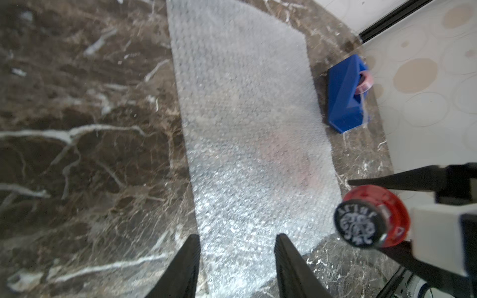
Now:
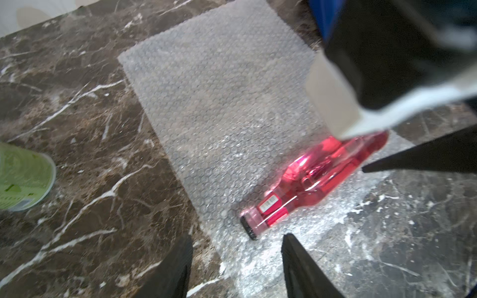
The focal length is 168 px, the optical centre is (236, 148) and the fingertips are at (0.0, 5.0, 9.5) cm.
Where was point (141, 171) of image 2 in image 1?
[127, 131]
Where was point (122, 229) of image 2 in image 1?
[61, 198]
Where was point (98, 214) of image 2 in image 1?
[23, 158]
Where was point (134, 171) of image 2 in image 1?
[117, 126]
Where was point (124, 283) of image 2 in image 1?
[26, 286]
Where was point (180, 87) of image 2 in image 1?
[218, 65]
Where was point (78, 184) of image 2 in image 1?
[3, 90]
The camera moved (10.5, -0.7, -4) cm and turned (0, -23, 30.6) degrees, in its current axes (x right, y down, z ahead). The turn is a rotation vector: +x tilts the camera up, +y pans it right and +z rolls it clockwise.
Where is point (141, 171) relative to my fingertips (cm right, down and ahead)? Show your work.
In image 1: (127, 131)
Lens distortion: small
With the camera's turn undone = (127, 131) rotated by (0, 23, -30.6) degrees = (209, 167)
Parallax in x = 209 - 141 = 68 px
Pixels from centre = 209 - 236 = -27 px
Depth = (focal length * move right - pixels from centre * move ahead) / parallax = (168 * 10.5 - (-27) * (-4)) / 68 = (1764 - 108) / 68 = 1656 / 68 = 24.4 cm
Right of the camera ≈ -14.0 cm
Down from the camera ≈ 3.1 cm
From the fingertips = (right, down, depth) - fingertips = (-14.0, 3.1, 24.4) - (0.0, 5.0, 9.5) = (-14.0, -1.9, 14.9) cm
Would the fingertips close on that exact spot? no
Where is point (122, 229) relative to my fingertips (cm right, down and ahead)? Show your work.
In image 1: (61, 198)
Lens distortion: small
With the camera's turn undone = (61, 198) rotated by (0, 23, -30.6) degrees = (197, 236)
Parallax in x = 197 - 122 = 75 px
Pixels from centre = 197 - 236 = -39 px
Depth = (focal length * move right - pixels from centre * move ahead) / parallax = (168 * 10.5 - (-39) * (-4)) / 75 = (1764 - 156) / 75 = 1608 / 75 = 21.4 cm
Right of the camera ≈ -14.7 cm
Down from the camera ≈ 9.6 cm
From the fingertips = (right, down, depth) - fingertips = (-14.7, 9.6, 21.4) - (0.0, 5.0, 9.5) = (-14.7, 4.6, 11.9) cm
Would the fingertips close on that exact spot? no
